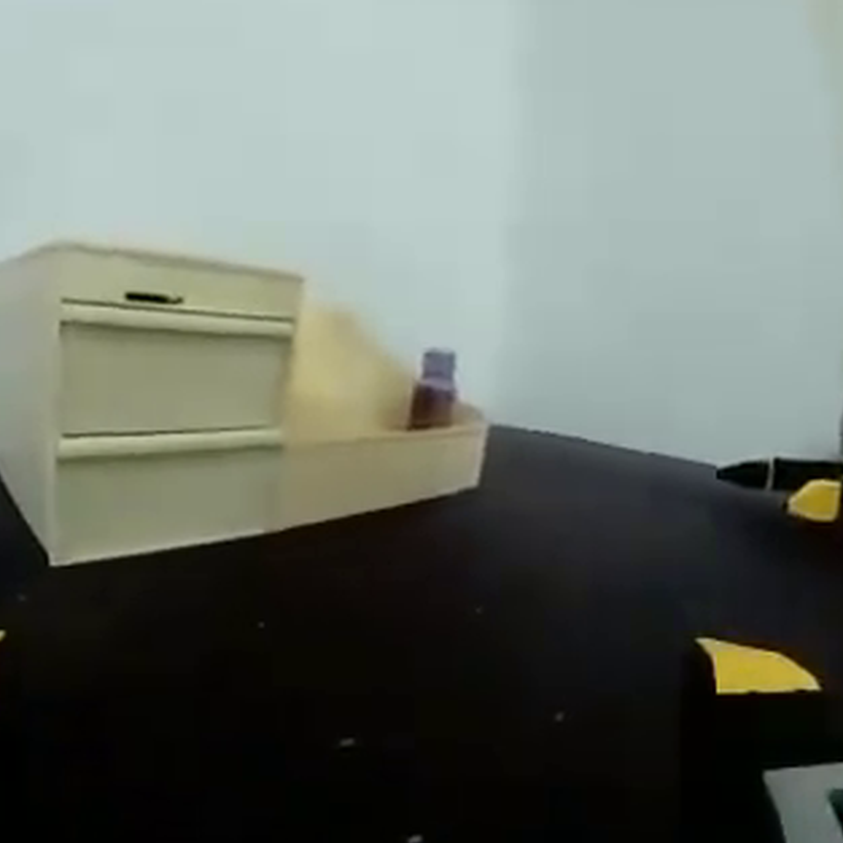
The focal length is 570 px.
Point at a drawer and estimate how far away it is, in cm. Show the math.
Position in the image: (141, 367)
Opposite edges: (173, 433), (176, 314)
Apparent size = sqrt((176 - 173)**2 + (433 - 314)**2) = 119 px
Actual size ~ 5.8 cm
Distance from the camera = focal length * actual size / apparent size = 570 * 5.8 / 119 = 27.8 cm
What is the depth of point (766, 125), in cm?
52.8
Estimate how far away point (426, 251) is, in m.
0.704
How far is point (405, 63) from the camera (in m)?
0.624
